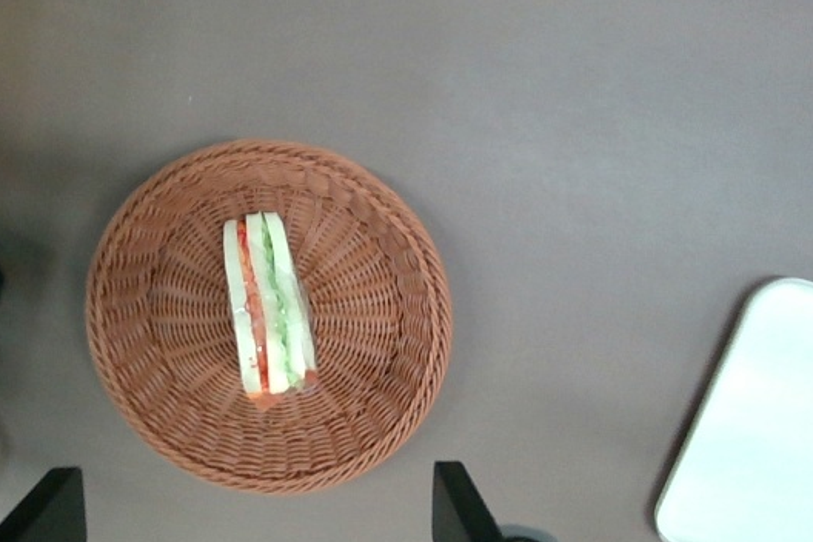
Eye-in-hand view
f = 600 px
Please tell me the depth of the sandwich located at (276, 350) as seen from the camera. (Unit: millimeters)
417
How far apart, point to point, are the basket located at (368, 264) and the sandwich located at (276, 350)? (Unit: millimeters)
126
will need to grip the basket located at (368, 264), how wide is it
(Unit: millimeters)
291
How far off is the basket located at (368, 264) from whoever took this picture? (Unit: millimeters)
503
